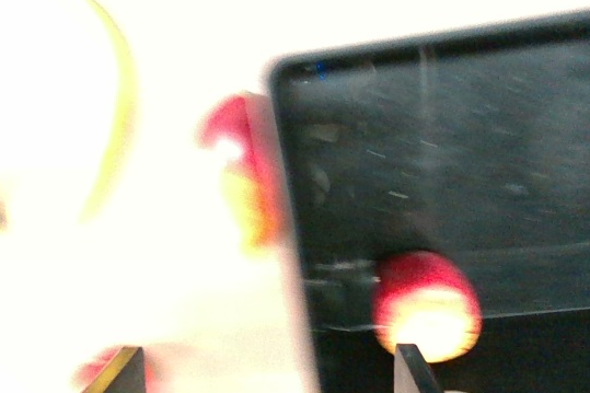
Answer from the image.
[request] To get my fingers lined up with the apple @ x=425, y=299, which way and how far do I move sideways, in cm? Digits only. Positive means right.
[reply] +9.5
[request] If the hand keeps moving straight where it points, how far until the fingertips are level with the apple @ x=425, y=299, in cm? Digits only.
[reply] 11.9
